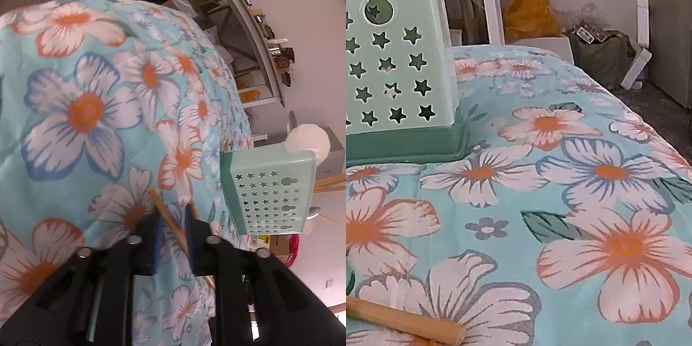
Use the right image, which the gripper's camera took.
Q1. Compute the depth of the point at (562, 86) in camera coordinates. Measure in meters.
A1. Somewhere near 0.344 m.

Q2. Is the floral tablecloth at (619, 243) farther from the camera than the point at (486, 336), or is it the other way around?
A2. That's the floral tablecloth at (619, 243).

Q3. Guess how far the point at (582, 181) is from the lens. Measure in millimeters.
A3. 199 mm or so.

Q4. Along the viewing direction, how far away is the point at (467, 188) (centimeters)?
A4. It's roughly 19.5 cm from the lens.

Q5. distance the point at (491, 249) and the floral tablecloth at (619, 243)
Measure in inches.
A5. That's roughly 2.2 in.

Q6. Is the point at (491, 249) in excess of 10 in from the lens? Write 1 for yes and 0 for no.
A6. 0

